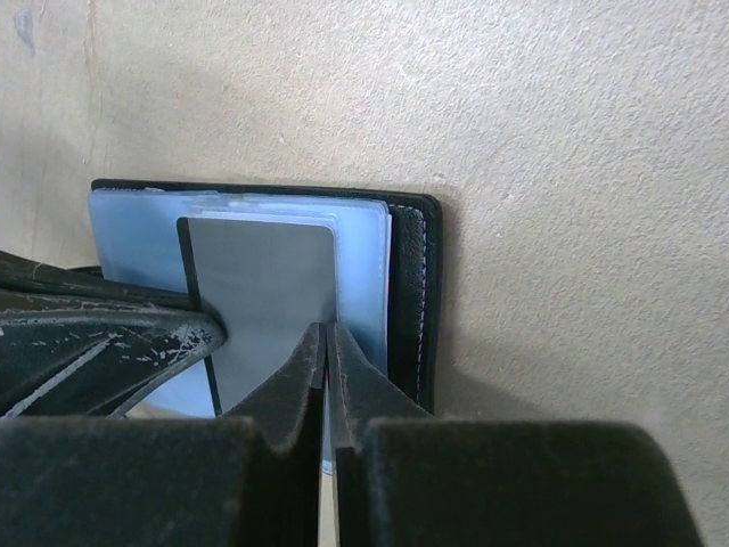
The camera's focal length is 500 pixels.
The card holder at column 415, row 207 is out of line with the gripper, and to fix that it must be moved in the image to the left.
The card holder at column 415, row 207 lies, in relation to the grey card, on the right side of it in the image.
